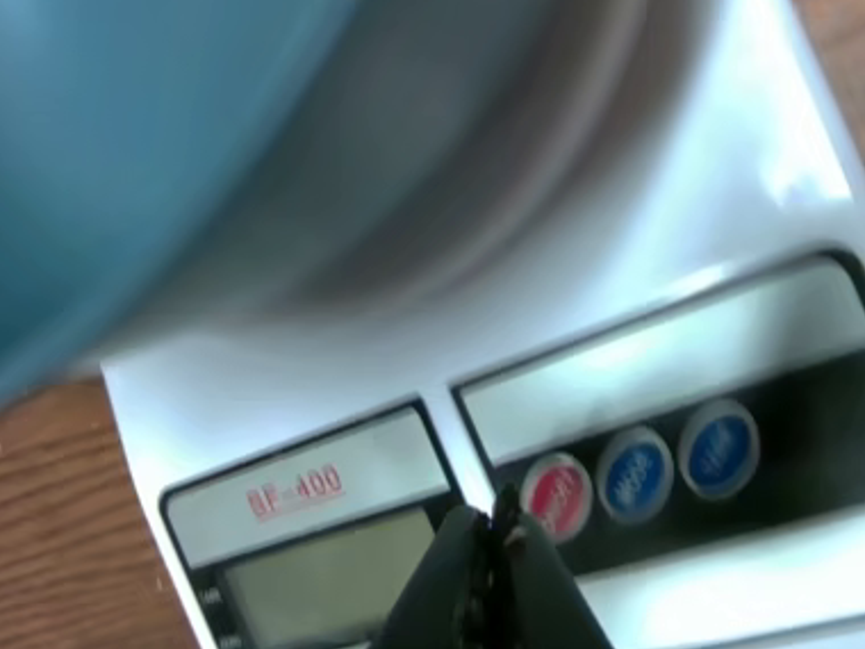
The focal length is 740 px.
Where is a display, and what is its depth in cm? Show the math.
Location: (315, 590)
Edges: (323, 535), (353, 640)
Size in pixels = sqrt((353 - 323)^2 + (640 - 535)^2) = 109 px
Real size ≈ 2.2 cm
Distance = focal length * real size / size in pixels = 740 * 2.2 / 109 = 14.9 cm
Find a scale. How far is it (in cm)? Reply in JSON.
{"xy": [674, 367], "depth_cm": 11.6}
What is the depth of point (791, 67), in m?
0.11
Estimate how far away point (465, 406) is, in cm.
12.9
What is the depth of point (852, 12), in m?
0.12
